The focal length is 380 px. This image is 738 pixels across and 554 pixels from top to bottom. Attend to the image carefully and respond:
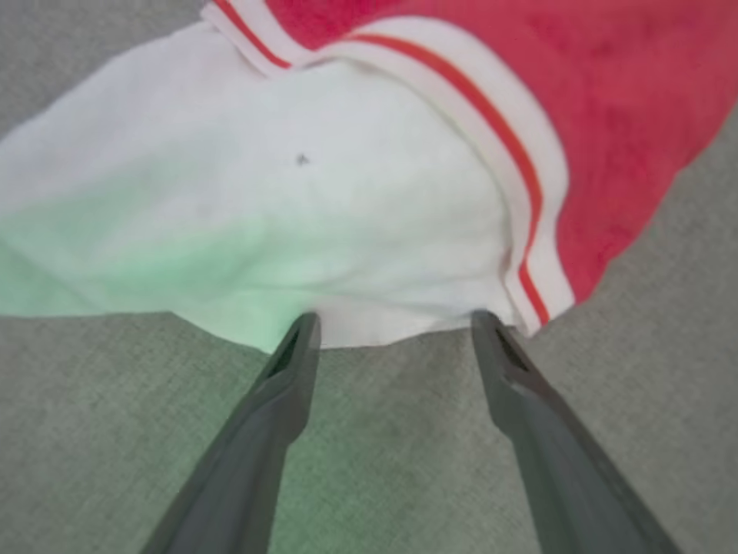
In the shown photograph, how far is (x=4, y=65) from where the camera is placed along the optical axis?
0.140 meters

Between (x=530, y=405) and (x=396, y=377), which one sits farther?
(x=396, y=377)

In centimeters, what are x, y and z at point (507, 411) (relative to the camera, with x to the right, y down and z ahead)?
(2.9, 2.8, 7.9)

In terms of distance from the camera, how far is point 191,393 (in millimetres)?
119

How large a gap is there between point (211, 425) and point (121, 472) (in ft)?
0.100

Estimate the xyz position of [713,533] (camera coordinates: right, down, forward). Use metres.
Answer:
(0.119, 0.089, 0.119)

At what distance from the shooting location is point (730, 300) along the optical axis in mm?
119

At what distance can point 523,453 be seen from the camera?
0.073m

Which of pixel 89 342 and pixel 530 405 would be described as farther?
pixel 89 342

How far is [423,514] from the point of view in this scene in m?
0.114

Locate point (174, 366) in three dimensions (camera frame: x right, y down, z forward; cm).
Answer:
(-5.9, 2.7, 12.0)

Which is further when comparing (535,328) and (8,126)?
(8,126)

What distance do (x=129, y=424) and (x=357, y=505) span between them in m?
0.073

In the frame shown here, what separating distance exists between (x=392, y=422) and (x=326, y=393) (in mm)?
22

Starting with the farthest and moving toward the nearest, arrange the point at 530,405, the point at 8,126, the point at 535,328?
the point at 8,126
the point at 535,328
the point at 530,405

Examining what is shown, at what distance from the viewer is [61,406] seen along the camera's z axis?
0.399 ft

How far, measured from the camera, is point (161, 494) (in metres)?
0.117

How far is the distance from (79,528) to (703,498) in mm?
201

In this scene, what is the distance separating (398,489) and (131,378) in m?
0.087

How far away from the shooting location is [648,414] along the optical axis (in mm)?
117

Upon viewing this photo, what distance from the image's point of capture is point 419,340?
0.383ft

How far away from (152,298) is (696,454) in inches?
7.10

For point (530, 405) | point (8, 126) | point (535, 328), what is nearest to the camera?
point (530, 405)
